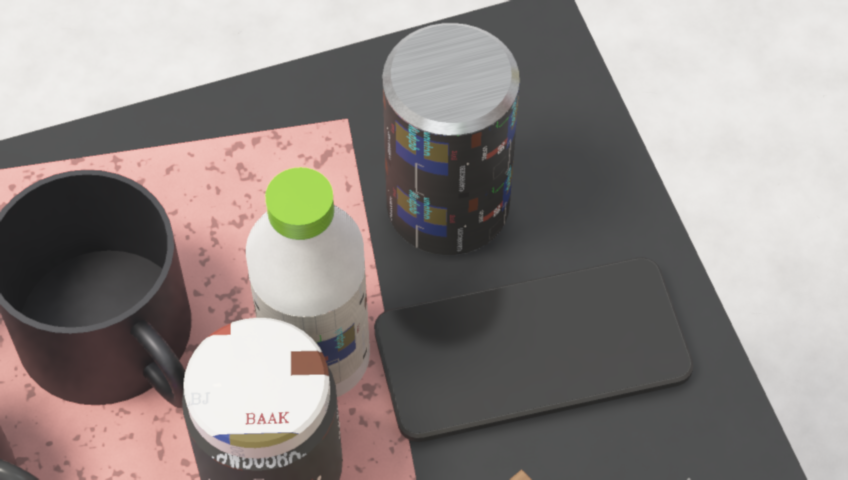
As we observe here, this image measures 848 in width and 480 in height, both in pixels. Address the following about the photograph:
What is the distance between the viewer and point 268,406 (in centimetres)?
81.0

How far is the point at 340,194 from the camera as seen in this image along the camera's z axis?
0.982 m

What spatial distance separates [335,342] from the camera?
870 mm

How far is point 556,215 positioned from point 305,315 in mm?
191

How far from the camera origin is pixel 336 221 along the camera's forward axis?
820 millimetres

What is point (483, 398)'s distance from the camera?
91.1 centimetres

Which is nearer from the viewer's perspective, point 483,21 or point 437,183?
point 437,183

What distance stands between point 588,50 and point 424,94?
0.632ft

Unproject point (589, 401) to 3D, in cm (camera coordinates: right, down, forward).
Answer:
(8.3, 8.1, 91.3)

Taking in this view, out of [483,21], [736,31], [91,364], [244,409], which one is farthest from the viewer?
[736,31]

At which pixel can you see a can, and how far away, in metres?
(449, 137), 0.862 metres

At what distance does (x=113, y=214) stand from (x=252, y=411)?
0.169 meters

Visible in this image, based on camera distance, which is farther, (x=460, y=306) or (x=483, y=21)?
(x=483, y=21)

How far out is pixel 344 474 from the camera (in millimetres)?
899

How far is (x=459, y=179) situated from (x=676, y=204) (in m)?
0.838

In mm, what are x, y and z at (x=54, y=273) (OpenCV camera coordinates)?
(-193, 18, 952)

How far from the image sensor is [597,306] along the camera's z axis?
0.938 meters

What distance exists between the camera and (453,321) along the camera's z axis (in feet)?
3.062

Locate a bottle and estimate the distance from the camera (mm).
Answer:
(312,270), 819 mm
